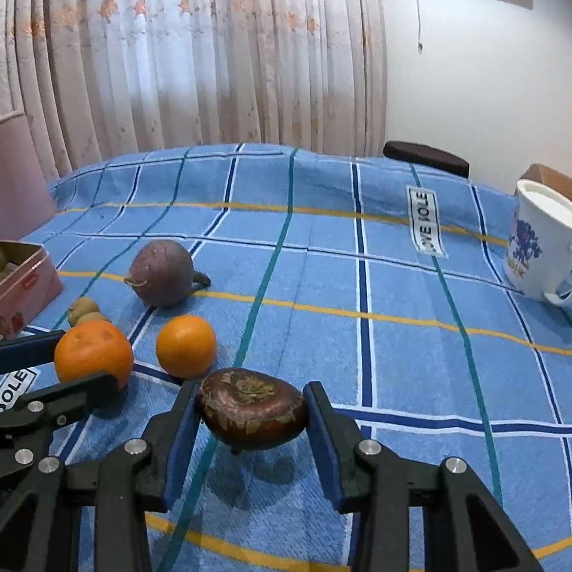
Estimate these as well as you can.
teleop here, will the dark-brown fruit at <247, 408> fit between the pads at 20 mm open? (yes/no)
No
Find the real distance, not the image one, between the purple fruit at <163, 276> and the pink jug at <20, 186>. Roughly is fine.
~396 mm
Please work out how wide the purple fruit at <163, 276> is. Roughly is fine.
~46 mm
Camera distance of the purple fruit at <163, 276>? Roughly is fine.
~194 mm
